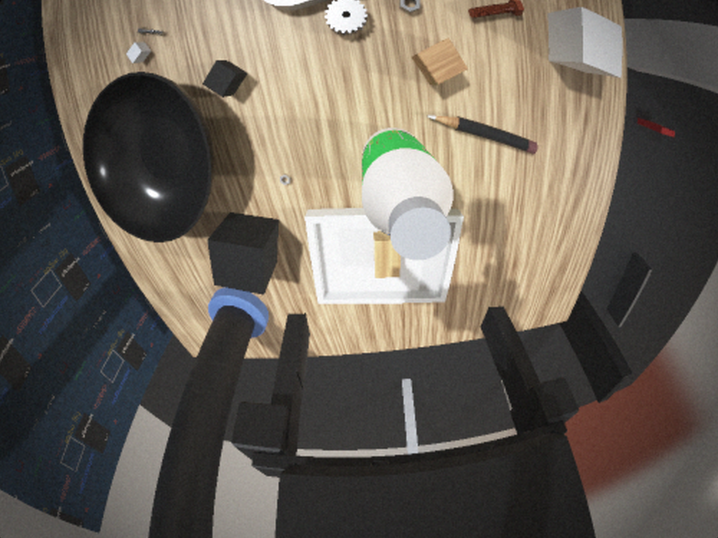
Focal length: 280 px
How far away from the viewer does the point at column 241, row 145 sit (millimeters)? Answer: 239mm
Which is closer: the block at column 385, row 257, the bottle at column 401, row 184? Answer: the bottle
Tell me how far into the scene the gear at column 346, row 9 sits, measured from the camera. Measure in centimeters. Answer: 15.2cm
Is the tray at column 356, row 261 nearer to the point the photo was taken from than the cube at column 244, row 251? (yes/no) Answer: no
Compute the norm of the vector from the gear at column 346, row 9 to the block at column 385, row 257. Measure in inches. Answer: 9.5in
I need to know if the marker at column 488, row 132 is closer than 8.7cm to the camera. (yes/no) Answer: no
